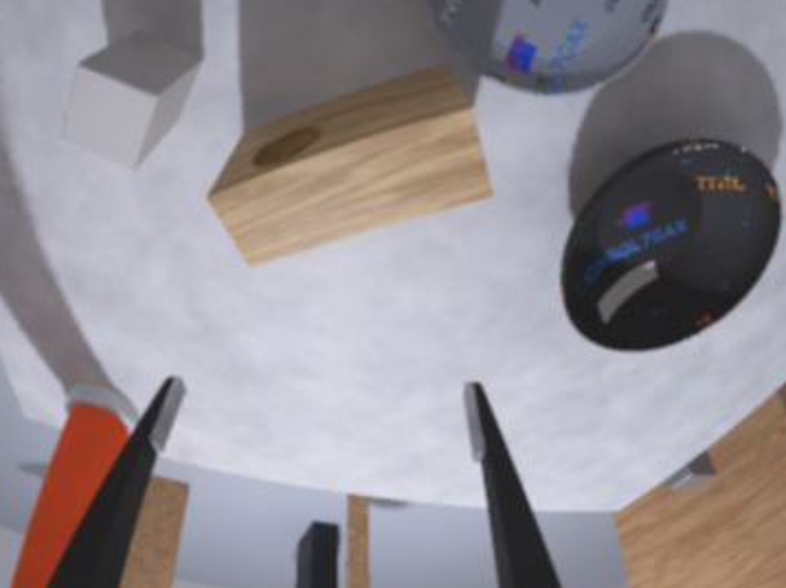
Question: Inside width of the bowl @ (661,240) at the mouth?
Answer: 17 centimeters

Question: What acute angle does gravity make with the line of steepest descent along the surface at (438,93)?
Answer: 0 degrees

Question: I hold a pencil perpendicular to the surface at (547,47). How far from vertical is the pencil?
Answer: 1 degree

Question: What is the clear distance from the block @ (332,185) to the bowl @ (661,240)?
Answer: 7 centimeters

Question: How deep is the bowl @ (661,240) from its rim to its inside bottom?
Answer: 5 centimeters

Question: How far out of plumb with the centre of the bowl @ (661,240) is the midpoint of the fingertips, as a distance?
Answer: 23 centimeters

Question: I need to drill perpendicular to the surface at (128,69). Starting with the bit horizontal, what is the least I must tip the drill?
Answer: 1 degree

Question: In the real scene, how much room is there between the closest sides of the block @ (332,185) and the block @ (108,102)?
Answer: 4 centimeters

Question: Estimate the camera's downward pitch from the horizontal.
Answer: 48 degrees

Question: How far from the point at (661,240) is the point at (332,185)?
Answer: 26 centimeters

